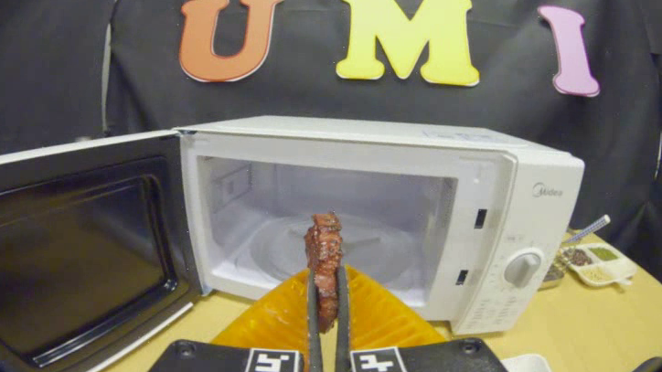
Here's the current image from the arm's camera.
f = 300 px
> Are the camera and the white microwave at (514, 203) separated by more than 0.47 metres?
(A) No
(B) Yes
(A) No
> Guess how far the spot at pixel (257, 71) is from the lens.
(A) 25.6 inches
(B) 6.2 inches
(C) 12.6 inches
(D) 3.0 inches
(A) 25.6 inches
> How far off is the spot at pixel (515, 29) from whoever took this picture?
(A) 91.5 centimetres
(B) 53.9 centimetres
(B) 53.9 centimetres
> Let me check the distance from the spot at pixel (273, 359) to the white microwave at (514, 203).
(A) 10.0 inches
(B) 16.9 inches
(A) 10.0 inches
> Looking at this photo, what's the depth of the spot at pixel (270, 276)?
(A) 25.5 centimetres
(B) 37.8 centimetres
(B) 37.8 centimetres
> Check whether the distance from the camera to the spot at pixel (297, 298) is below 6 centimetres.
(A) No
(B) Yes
(A) No
